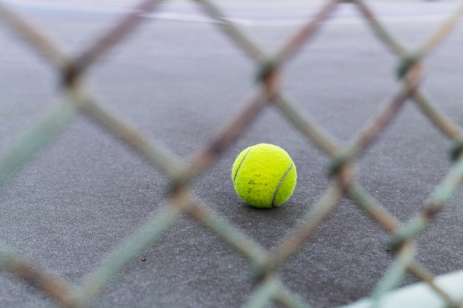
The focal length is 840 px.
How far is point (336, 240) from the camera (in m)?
0.785
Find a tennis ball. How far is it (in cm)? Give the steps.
Pixel: (264, 175)
Edge pixels: (237, 157), (291, 194)
Span in pixels = sqrt((291 - 237)^2 + (194 - 157)^2) = 65 px
True span ≈ 6.6 cm
Depth = focal length * true span / span in pixels = 840 * 6.6 / 65 = 85.3 cm
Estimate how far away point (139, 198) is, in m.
0.884
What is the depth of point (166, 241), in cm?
77.3
